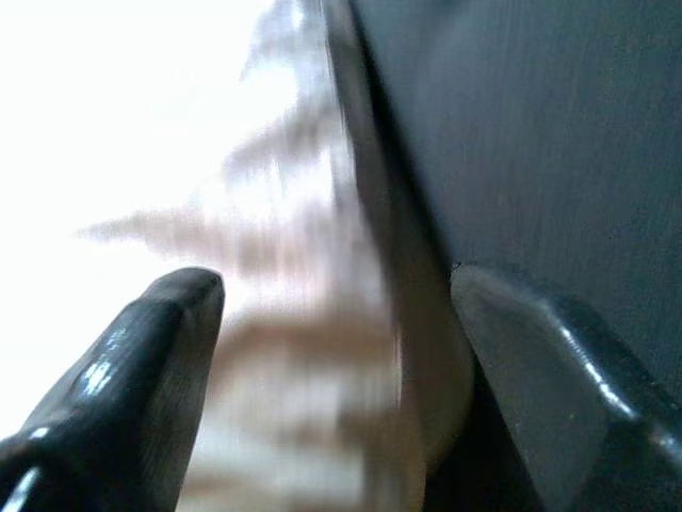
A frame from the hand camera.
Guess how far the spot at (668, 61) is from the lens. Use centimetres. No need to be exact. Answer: Approximately 11 centimetres.
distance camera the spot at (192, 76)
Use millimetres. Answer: Approximately 247 millimetres.
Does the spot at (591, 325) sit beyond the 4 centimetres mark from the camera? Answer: yep
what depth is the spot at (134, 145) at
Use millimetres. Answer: That's 216 millimetres.
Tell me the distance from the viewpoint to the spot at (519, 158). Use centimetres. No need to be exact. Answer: The spot at (519, 158) sits about 18 centimetres away.
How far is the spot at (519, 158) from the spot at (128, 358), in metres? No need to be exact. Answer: roughly 0.17 metres
